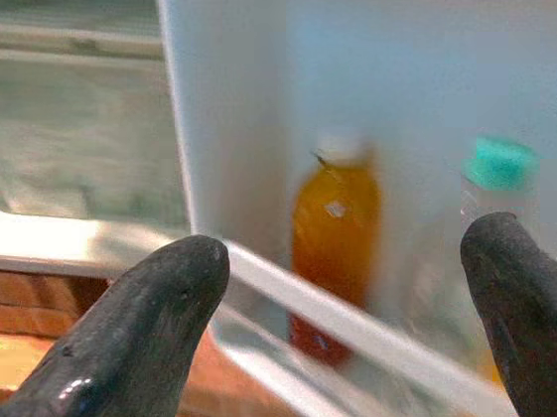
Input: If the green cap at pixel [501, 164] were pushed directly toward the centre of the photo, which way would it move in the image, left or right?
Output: left
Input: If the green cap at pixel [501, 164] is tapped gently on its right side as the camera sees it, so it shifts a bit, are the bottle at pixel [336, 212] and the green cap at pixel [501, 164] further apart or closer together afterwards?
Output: closer together
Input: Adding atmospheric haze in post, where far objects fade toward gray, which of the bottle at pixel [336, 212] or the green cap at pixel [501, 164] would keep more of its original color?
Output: the green cap
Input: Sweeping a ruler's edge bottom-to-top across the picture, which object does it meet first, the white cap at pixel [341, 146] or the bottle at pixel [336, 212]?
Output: the bottle
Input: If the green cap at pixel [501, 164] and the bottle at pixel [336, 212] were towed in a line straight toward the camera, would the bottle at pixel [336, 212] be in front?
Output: no
